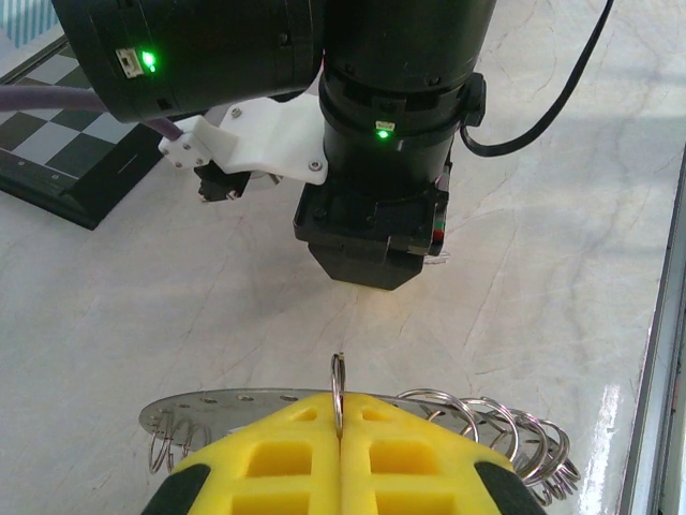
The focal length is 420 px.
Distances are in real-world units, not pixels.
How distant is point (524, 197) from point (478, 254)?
0.06m

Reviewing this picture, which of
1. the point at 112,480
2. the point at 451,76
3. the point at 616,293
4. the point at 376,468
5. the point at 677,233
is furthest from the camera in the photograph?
the point at 677,233

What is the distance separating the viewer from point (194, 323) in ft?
0.91

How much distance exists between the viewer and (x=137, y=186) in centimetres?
35.7

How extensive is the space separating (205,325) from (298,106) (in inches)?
6.15

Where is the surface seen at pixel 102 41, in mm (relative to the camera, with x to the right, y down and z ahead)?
(-56, -52, 99)

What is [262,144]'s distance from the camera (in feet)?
0.62

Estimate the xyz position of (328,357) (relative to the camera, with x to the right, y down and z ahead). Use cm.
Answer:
(-0.5, 6.0, 25.7)

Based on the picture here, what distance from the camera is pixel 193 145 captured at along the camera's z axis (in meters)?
0.18

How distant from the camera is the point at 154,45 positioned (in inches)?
4.04

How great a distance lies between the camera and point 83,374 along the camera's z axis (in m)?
0.27

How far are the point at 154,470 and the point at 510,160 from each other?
32.4cm

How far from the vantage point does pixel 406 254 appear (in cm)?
20.9

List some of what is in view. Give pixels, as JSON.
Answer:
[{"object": "flat grey metal keyring", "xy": [230, 405]}]

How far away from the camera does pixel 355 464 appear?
2.52 inches

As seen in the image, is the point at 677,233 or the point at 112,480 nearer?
the point at 112,480

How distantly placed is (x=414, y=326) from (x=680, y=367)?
0.15m

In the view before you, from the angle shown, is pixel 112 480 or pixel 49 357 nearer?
pixel 112 480
